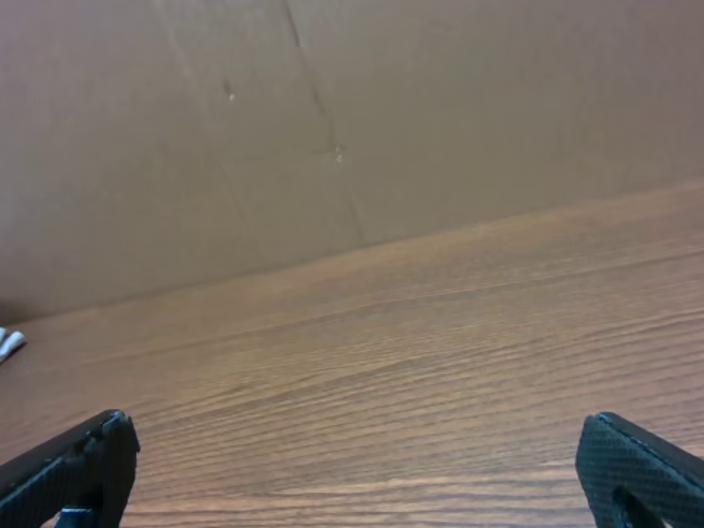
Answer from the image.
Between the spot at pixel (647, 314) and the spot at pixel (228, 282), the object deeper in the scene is the spot at pixel (228, 282).
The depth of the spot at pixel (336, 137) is 581 mm.
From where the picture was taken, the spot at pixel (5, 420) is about 524 mm away.
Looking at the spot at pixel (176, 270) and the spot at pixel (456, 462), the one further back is the spot at pixel (176, 270).
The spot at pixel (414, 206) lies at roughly 611 mm from the camera.
